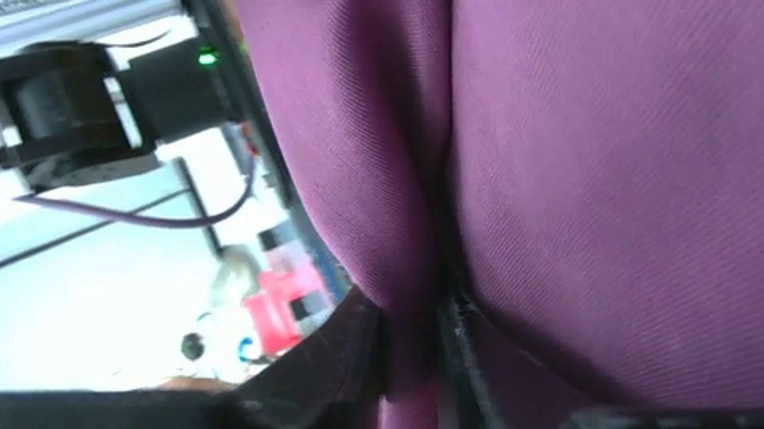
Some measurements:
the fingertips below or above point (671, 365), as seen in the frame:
above
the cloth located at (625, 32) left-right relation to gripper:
right
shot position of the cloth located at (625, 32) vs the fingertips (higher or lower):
higher
